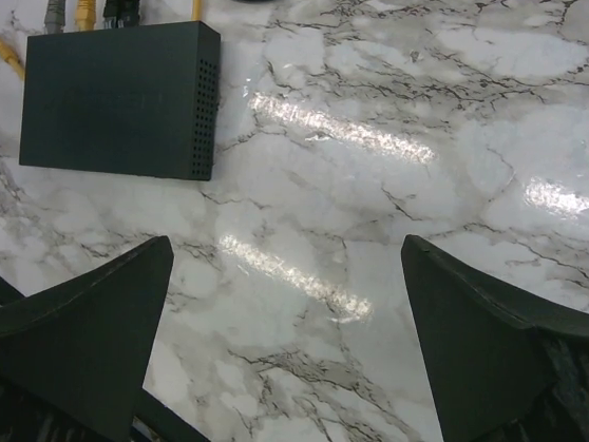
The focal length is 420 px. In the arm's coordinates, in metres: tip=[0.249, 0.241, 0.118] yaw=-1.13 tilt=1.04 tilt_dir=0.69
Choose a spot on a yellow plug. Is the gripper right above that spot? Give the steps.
Yellow plug: at (86, 10)
Where the gripper would land: (357, 242)
Gap right in the picture ≈ -0.190 m
Gap up in the picture ≈ 0.171 m
Picture right, in the arm's axes = (cos(yaw), sin(yaw)) = (cos(-1.13), sin(-1.13)) = (0.427, -0.904)
Picture up, in the arm's axes = (-sin(yaw), cos(yaw)) = (0.904, 0.427)
Move = gap right · picture right + gap up · picture up = -0.190 · (0.427, -0.904) + 0.171 · (0.904, 0.427) = (0.073, 0.245) m
Goal = tip + move = (0.249, 0.241) + (0.073, 0.245) = (0.322, 0.486) m
Distance to move = √(0.073² + 0.245²) = 0.256 m
Lined up (within 0.02 m)? 0.256 ≥ 0.02, so no
